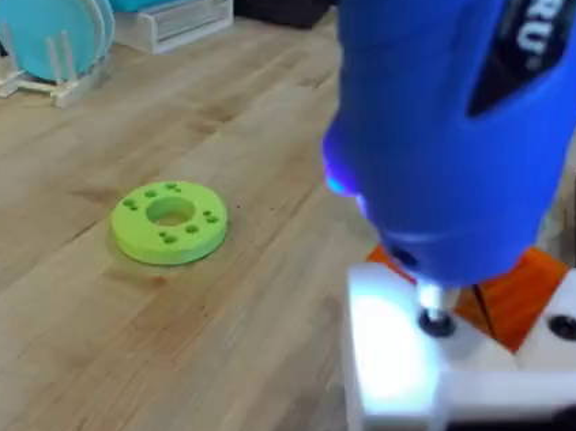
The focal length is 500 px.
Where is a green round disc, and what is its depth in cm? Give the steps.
Position in the image: (168, 219)
Opposite edges: (112, 222), (226, 222)
Apparent span = 226 − 112 = 114 px
True span ≈ 8.6 cm
Distance from the camera = focal length × true span / apparent span = 500 × 8.6 / 114 = 37.7 cm
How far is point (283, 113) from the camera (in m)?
0.597
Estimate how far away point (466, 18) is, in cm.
6.6
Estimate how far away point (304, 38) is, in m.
0.809
